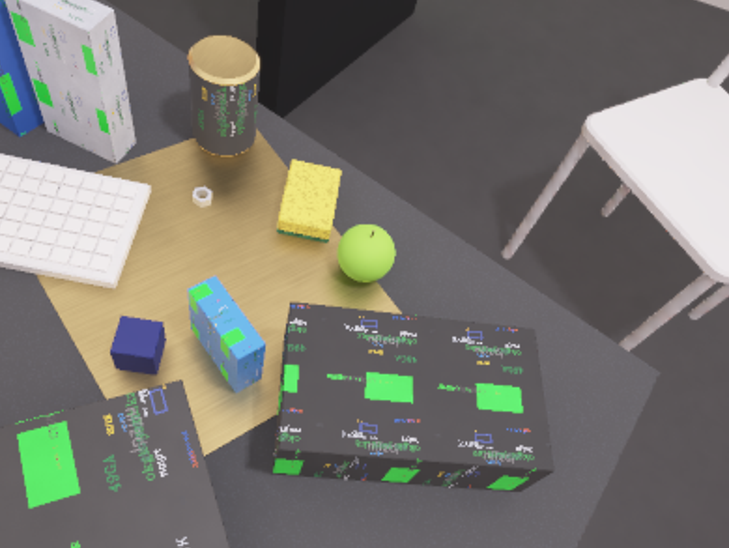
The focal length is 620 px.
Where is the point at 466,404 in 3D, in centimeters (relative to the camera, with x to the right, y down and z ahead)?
(9.0, 11.7, 54.0)

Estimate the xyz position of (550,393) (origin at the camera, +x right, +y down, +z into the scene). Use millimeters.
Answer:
(197, 128, 650)

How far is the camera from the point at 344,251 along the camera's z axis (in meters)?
0.65

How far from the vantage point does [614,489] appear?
4.503 feet

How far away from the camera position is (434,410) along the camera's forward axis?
1.743ft

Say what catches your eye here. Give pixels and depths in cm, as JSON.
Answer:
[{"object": "sponge", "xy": [309, 201], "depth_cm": 69.5}, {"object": "box", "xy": [227, 333], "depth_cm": 53.1}]

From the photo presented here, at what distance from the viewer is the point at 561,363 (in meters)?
0.67

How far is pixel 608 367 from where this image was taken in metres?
0.68

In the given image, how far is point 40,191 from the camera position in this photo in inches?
25.33

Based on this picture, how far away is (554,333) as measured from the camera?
0.69m

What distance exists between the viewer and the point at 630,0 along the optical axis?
2.52m
